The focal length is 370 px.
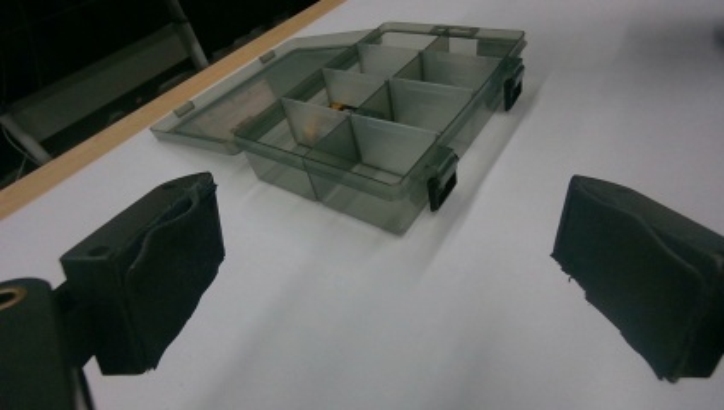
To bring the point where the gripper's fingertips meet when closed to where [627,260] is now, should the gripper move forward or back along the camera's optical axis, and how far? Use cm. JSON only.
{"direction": "back", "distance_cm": 3.8}

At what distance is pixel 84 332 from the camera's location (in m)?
0.06

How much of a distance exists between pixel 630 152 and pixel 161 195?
0.27m

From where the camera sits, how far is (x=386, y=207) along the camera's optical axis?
204 mm

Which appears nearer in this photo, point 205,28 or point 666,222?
point 666,222

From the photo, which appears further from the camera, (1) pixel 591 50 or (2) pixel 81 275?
(1) pixel 591 50

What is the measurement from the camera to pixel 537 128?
0.876 ft

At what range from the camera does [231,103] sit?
0.36 metres

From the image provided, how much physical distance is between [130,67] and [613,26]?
1728 millimetres

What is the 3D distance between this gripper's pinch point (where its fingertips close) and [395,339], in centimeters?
8.7

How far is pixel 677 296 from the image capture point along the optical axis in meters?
0.06

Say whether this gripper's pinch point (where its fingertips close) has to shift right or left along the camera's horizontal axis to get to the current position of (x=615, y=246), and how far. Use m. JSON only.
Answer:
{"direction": "right", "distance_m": 0.043}

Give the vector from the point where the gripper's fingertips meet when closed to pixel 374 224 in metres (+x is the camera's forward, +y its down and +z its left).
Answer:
(0.112, 0.010, 0.002)

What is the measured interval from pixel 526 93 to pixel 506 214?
5.52 inches

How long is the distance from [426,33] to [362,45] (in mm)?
55

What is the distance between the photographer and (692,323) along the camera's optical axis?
0.06m

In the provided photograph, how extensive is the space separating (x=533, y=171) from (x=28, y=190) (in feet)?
1.48

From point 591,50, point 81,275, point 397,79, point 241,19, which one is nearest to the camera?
point 81,275

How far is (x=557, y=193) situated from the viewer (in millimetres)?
221

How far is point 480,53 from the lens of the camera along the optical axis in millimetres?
308

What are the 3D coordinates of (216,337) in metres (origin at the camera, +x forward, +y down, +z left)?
(0.190, 0.068, 0.075)

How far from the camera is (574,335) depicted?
0.529ft

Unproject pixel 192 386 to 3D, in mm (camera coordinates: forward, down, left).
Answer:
(173, 86, 80)

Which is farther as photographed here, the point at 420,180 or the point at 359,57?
the point at 359,57

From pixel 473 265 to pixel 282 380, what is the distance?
0.11m

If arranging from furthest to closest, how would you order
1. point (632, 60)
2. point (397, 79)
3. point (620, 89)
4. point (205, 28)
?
point (205, 28) > point (632, 60) > point (620, 89) > point (397, 79)

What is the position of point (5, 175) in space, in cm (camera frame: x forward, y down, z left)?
(158.3, -13.0, 153.0)
